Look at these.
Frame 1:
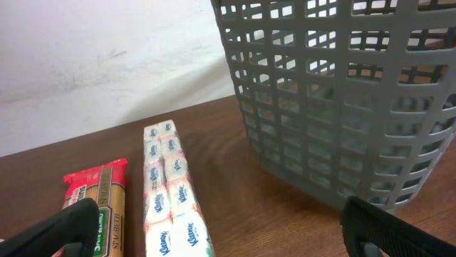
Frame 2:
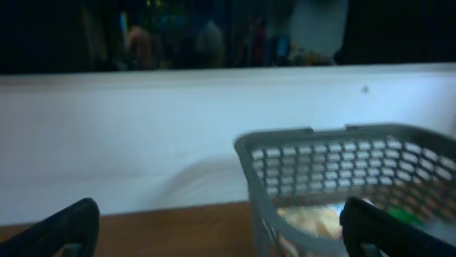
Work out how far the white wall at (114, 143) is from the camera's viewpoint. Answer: 60 centimeters or so.
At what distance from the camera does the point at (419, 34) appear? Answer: I'd say 65 centimeters.
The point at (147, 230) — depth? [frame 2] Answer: About 60 centimeters.
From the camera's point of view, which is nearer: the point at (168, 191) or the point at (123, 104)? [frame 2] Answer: The point at (123, 104), it seems.
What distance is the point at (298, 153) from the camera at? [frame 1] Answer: It's 28 centimeters away.
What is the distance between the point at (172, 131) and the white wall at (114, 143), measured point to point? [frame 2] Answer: Best guess: 15 centimeters.
